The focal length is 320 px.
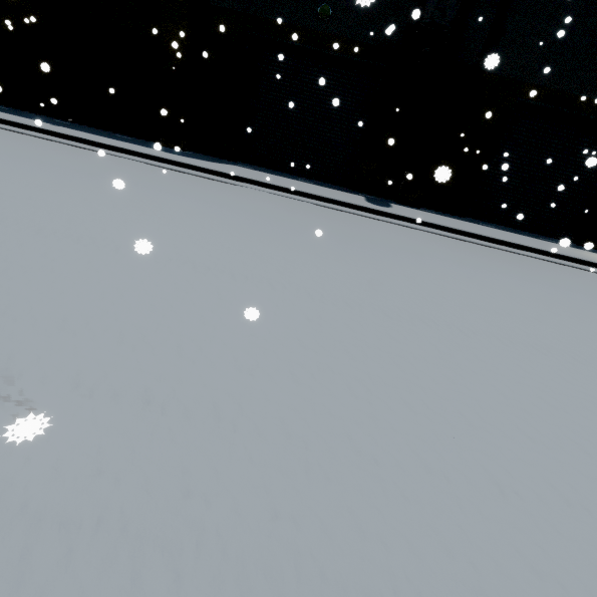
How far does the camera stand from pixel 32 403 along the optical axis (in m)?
2.69

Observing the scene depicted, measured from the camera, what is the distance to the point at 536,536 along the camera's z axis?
254 cm

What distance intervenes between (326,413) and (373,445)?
51cm

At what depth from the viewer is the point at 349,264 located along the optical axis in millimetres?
6790

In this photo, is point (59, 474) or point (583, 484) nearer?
point (59, 474)

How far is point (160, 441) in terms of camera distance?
2.61m

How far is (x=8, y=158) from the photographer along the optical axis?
27.3ft

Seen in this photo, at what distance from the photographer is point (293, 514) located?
235 cm

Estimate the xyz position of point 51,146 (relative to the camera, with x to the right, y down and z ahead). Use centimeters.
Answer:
(-784, -483, 1029)

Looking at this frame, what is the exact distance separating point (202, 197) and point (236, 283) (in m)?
4.91

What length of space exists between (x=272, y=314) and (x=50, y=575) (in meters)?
3.13

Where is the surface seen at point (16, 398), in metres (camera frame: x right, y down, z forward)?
(-2.29, 0.81, 2.69)

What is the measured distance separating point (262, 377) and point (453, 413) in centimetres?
213

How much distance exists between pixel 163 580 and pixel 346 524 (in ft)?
3.96

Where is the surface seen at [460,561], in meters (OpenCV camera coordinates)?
(1.14, 1.85, 2.28)

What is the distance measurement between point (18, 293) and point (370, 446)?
4247 mm

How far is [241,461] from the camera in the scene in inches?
102

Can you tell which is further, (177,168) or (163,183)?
(177,168)

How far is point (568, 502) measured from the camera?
2.86 meters

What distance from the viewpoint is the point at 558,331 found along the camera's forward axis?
5967 mm

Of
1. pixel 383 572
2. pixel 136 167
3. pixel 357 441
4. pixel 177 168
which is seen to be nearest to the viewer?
pixel 383 572

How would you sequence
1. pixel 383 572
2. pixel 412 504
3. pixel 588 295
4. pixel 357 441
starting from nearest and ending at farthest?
pixel 383 572, pixel 412 504, pixel 357 441, pixel 588 295
